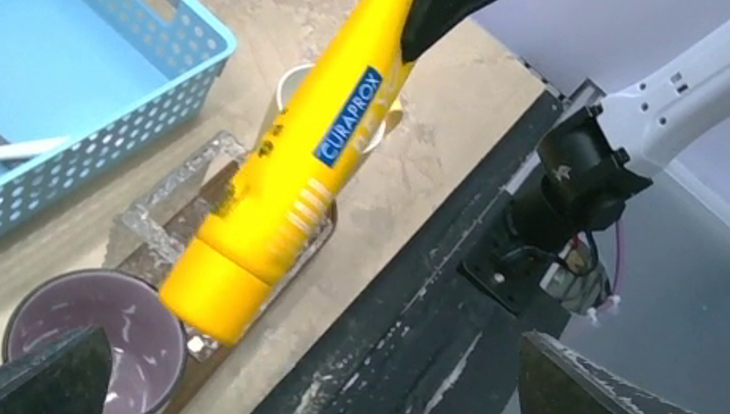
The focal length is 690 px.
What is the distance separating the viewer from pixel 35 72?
0.548m

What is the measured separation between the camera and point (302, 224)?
0.202 m

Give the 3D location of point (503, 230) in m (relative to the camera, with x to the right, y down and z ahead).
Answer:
(0.134, 0.024, 0.667)

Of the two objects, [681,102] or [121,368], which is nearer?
[121,368]

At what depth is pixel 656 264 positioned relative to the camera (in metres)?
0.741

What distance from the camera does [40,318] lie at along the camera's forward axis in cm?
35.4

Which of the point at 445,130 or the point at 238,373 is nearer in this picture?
the point at 238,373

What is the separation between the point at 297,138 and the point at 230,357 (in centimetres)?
32.5

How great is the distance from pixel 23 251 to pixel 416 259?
320 millimetres

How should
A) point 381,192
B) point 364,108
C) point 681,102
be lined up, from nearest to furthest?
point 364,108
point 681,102
point 381,192

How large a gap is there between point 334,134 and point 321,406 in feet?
1.119

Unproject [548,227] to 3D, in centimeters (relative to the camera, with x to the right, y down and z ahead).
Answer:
(16.8, 2.0, 63.6)

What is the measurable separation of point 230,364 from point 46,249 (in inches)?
6.01

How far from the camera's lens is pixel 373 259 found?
594 millimetres

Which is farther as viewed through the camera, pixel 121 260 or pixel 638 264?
pixel 638 264

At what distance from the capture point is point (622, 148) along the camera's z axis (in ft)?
1.800

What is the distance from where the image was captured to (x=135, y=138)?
20.39 inches

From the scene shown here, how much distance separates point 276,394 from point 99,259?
16.1cm

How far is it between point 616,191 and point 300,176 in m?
0.432

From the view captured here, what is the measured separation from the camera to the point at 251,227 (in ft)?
0.640

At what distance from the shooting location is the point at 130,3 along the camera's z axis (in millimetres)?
577

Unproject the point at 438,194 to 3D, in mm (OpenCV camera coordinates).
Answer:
(71, -12, 672)

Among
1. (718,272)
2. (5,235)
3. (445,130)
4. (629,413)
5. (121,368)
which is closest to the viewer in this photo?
(629,413)
